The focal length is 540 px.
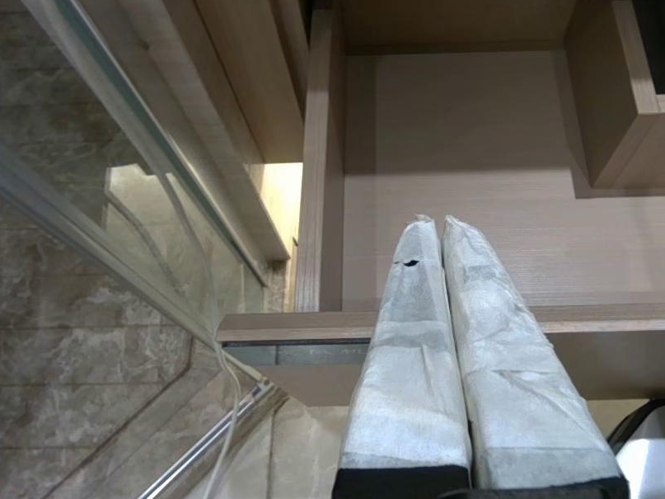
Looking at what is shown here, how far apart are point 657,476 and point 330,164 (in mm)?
352

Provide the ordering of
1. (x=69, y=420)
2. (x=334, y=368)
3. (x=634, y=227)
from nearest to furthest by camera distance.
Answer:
(x=334, y=368), (x=634, y=227), (x=69, y=420)

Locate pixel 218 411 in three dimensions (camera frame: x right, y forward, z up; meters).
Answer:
(-0.136, 0.639, -0.193)

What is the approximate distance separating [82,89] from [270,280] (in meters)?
0.401

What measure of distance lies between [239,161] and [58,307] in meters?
0.373

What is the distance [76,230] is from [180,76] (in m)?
0.159

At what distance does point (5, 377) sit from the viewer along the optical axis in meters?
0.678

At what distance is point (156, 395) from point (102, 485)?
0.359 feet

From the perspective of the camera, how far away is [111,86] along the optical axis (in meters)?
0.338

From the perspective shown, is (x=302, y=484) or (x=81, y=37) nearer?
(x=81, y=37)

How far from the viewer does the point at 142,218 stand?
0.386 metres

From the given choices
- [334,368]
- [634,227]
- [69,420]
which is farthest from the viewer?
[69,420]

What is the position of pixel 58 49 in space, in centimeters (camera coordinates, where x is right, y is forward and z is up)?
(-14.6, 29.9, 10.6)

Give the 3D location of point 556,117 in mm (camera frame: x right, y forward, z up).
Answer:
(224, 513, 133)

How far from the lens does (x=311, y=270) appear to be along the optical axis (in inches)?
14.22

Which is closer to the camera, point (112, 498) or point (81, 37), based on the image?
point (81, 37)

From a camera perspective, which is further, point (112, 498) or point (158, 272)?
point (112, 498)

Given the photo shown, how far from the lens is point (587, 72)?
47.5 centimetres

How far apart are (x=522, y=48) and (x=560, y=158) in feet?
0.454

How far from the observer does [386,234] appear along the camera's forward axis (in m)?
0.484

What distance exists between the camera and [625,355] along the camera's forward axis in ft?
0.896

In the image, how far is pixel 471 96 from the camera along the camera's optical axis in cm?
53.5

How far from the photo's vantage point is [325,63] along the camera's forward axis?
0.434 metres
